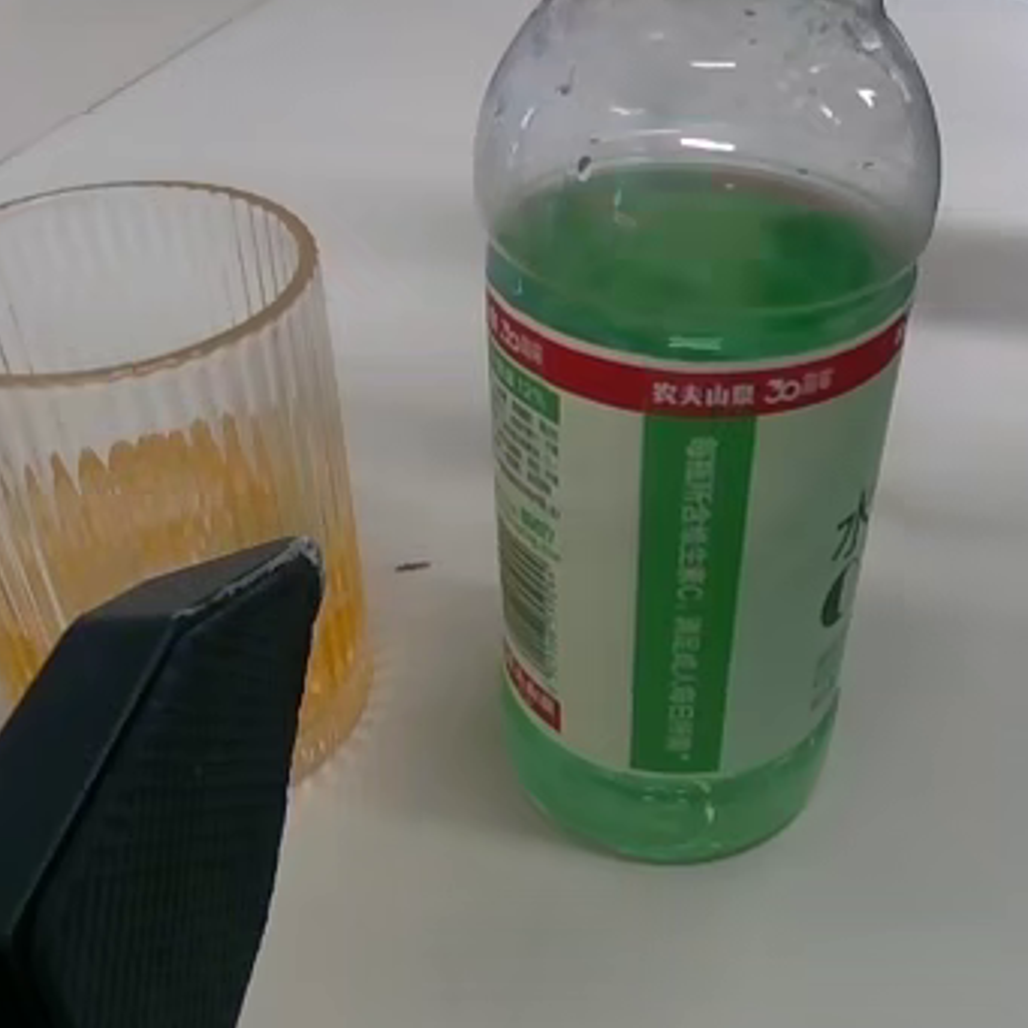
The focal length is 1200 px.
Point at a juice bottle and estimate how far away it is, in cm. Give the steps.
Position in the image: (670, 468)
Edge pixels: (489, 295), (908, 295)
Span in the image = 908 - 489 = 419 px
Physical span ≈ 5.5 cm
Distance from the camera = focal length · physical span / span in the image = 1200 · 5.5 / 419 = 15.8 cm
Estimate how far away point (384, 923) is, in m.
0.198
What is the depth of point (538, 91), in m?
0.147
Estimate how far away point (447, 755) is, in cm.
22.8
